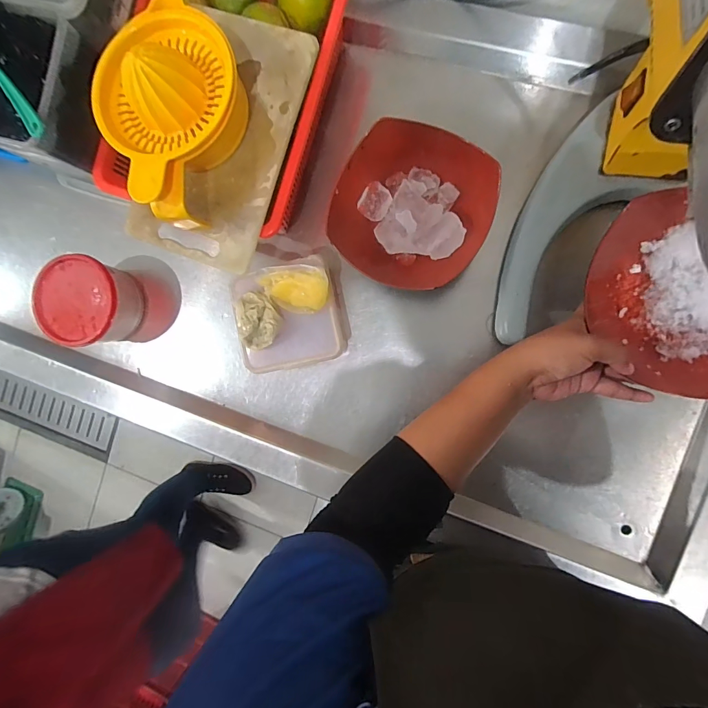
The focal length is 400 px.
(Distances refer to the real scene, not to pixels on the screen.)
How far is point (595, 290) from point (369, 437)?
291 mm

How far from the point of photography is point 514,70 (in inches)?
18.20

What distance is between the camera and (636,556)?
445 millimetres

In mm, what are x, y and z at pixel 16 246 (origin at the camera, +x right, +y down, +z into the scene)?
(-485, -155, 570)

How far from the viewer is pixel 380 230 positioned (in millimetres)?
453

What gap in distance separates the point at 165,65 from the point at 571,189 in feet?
1.334

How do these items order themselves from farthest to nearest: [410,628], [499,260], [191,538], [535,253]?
[191,538]
[499,260]
[535,253]
[410,628]

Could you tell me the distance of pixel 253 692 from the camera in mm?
176

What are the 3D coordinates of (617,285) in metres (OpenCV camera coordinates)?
(0.254, -0.067, 0.383)

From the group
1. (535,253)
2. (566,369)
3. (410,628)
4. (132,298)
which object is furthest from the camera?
(132,298)

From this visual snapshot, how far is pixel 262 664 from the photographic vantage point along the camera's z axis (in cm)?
19.0

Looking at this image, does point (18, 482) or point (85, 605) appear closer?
point (85, 605)

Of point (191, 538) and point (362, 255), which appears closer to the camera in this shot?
point (362, 255)

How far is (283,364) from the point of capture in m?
0.460

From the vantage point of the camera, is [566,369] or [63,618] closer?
[566,369]

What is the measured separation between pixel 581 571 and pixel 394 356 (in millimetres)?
314

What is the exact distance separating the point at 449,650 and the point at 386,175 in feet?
1.484

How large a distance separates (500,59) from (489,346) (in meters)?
0.332

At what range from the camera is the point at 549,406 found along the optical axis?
0.466m

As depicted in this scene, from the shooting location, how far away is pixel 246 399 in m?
0.527

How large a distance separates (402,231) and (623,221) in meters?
0.210

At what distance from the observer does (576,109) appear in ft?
1.529

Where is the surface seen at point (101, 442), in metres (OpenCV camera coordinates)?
(-1.113, 0.389, 1.746)
